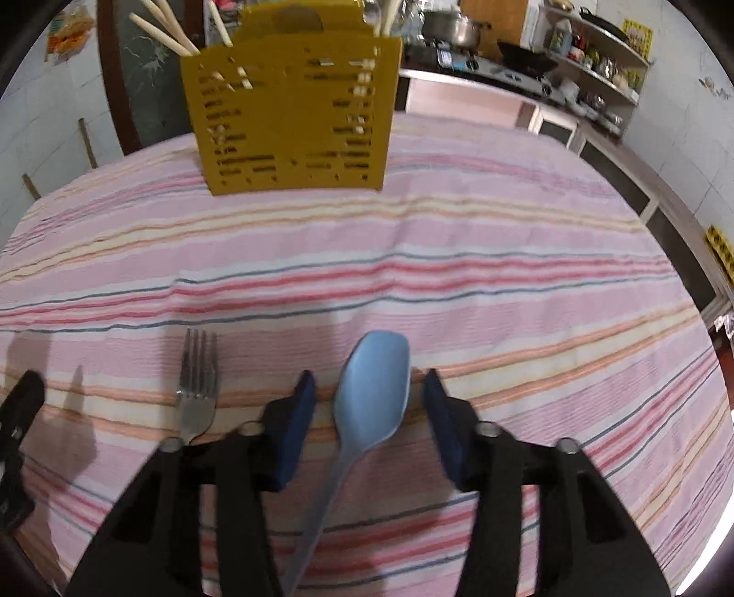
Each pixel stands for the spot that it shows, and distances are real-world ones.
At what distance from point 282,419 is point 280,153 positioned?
0.19m

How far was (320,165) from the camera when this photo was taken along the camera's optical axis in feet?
0.66

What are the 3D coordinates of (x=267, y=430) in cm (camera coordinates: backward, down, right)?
(-7.8, 4.0, -3.1)

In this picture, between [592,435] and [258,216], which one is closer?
[592,435]

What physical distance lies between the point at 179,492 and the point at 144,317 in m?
0.13

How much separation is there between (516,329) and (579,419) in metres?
0.07

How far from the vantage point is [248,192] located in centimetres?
21.2

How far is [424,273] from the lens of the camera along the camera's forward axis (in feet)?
0.55

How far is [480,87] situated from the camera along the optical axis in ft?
2.46

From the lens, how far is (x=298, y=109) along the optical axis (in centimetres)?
15.9

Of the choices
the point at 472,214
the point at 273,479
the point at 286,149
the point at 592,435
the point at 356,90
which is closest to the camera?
the point at 273,479

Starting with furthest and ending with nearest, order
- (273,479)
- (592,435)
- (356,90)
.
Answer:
(356,90) → (592,435) → (273,479)

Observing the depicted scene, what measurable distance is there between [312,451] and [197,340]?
0.08 m

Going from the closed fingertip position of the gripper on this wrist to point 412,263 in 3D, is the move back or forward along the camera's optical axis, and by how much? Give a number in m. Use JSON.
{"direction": "forward", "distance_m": 0.041}

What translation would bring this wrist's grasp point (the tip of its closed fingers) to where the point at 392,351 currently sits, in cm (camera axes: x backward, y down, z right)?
(0.8, -1.5, 0.9)

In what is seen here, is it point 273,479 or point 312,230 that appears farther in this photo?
point 312,230

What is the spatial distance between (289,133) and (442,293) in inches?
6.09

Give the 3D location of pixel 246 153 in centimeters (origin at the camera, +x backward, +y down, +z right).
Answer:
(-18.2, -11.4, -9.4)

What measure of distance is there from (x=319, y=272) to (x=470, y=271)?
95 mm

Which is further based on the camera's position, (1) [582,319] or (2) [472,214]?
(2) [472,214]

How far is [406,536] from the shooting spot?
0.289 feet

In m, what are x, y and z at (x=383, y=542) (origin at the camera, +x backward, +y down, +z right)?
(-0.086, 0.101, 0.006)

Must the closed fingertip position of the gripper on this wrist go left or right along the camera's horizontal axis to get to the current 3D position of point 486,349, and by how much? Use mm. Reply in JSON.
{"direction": "right", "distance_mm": 63}

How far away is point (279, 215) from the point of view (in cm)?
19.1

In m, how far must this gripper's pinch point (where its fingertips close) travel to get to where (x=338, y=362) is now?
0.02

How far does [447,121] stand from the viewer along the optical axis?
319mm

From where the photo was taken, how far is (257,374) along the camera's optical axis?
0.414 ft
